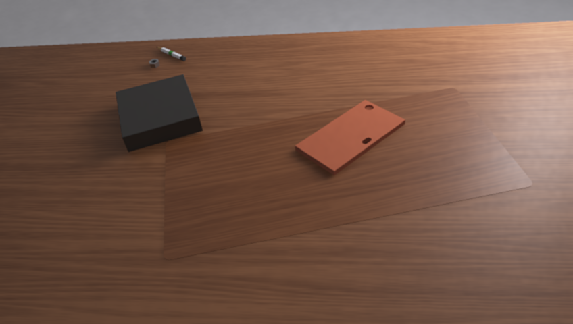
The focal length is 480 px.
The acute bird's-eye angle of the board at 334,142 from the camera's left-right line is 41 degrees.
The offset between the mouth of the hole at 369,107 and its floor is 0.004 m.
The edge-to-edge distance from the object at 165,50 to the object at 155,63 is 0.031 m.
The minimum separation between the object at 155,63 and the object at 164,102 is 0.111 m.
